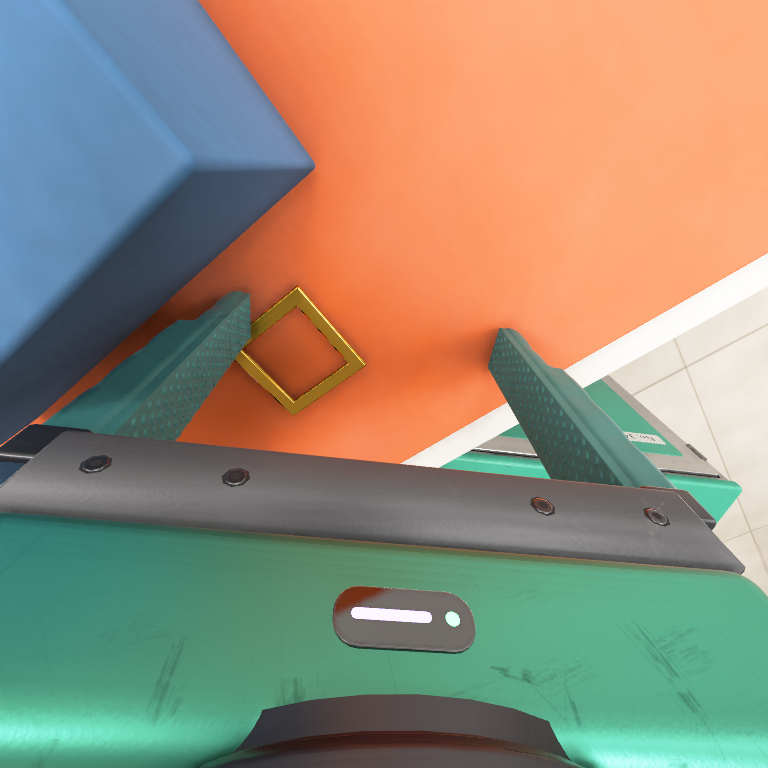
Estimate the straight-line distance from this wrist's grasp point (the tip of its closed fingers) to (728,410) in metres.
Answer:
1.695

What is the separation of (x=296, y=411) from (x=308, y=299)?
0.224ft

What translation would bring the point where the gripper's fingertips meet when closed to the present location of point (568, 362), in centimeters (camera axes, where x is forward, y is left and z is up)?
(1.2, -10.8, -1.5)

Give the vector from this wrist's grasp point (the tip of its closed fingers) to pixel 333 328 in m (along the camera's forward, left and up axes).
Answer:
(-0.002, 0.022, 0.002)

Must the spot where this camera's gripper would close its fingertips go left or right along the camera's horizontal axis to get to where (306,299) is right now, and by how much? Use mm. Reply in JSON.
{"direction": "left", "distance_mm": 34}

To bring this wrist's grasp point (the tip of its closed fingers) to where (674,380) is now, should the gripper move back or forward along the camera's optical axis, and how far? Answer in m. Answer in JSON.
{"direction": "forward", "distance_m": 1.106}

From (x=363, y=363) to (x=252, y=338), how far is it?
6.0 cm

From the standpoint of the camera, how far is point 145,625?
4.7cm

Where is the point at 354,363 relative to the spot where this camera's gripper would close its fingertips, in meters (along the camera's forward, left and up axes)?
(0.008, 0.012, -0.016)

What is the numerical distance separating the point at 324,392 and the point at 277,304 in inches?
2.18

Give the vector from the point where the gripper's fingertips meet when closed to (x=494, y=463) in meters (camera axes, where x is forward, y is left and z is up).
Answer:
(0.261, -0.137, -0.123)

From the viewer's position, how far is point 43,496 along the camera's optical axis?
0.201ft

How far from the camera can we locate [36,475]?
0.065 metres

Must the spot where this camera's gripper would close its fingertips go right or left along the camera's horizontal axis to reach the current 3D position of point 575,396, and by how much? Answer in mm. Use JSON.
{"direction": "right", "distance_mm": 76}

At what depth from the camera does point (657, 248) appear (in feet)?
0.621

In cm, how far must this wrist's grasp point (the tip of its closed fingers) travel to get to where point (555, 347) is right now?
9.9

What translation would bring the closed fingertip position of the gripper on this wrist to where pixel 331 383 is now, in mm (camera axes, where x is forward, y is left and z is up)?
(14, 25, -27)

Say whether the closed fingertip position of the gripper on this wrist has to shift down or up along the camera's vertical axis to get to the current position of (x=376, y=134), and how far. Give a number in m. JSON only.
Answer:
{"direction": "up", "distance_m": 0.078}

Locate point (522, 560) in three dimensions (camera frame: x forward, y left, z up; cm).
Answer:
(6.4, -2.3, -2.9)

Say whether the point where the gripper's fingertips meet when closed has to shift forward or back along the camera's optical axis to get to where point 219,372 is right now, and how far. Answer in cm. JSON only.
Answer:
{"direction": "back", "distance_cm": 4.6}
